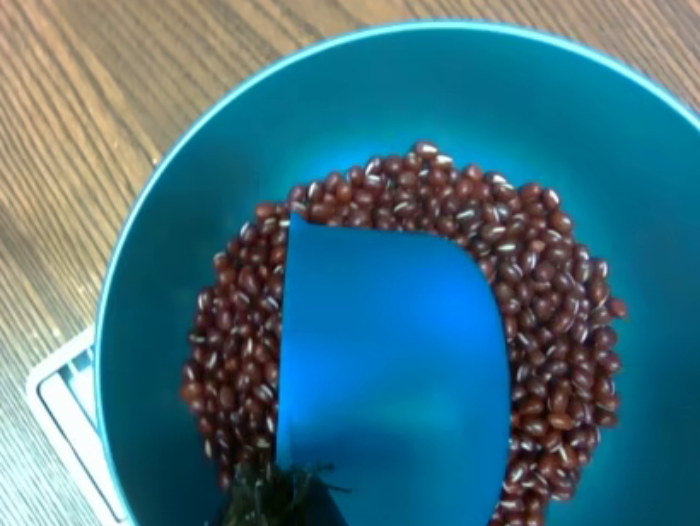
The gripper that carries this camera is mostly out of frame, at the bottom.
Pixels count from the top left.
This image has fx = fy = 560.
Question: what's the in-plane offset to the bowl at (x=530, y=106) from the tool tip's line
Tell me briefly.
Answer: Shift it 6.4 centimeters to the right and 5.7 centimeters up.

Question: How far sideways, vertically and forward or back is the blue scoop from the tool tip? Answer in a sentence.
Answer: The fingertips need to go 1.9 centimeters to the right, 1.1 centimeters up and 1.8 centimeters forward.

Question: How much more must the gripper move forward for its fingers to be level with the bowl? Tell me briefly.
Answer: Something like 8.5 centimeters.

